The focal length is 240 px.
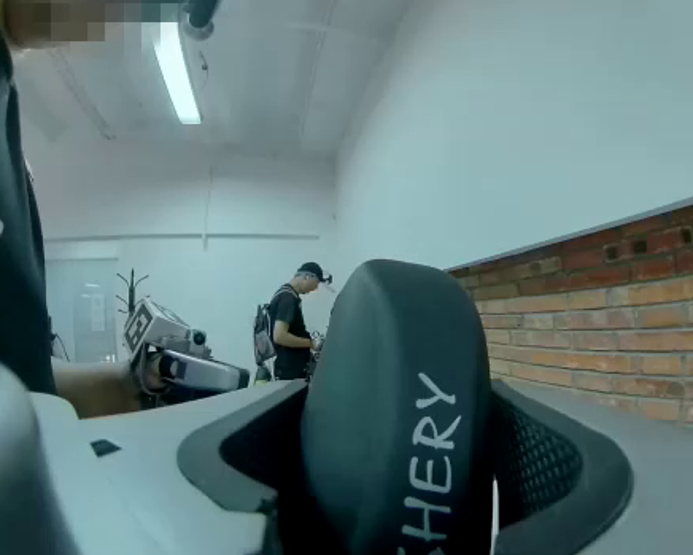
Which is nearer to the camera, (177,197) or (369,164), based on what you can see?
(369,164)

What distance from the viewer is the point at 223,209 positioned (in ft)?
8.182

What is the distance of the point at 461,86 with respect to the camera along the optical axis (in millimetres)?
707

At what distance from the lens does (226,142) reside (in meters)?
2.461

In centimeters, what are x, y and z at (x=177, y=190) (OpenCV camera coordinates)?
(-190.4, -92.9, 240.1)

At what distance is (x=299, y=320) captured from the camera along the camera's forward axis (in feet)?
5.746

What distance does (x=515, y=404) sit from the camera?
68mm

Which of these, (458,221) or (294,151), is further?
(294,151)

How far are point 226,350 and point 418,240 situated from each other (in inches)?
85.13

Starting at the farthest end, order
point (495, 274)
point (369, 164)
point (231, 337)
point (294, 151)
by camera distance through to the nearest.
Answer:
point (294, 151), point (231, 337), point (369, 164), point (495, 274)

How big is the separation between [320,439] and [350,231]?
2190mm

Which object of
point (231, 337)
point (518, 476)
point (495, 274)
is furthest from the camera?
point (231, 337)

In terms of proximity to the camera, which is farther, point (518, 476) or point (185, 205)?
point (185, 205)

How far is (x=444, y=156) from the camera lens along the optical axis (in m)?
0.853

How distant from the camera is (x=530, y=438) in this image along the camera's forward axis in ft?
0.193

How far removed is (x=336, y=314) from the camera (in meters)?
0.109

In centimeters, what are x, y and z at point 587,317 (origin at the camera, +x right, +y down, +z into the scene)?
(64.6, 11.9, 45.4)

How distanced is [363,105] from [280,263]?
68.26 inches

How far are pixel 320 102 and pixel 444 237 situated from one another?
1.949 m

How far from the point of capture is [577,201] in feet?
1.223

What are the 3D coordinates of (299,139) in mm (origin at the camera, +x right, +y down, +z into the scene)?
(-567, -1526, 2491)

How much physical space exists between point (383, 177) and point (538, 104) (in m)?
1.079

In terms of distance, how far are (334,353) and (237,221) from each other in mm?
2752
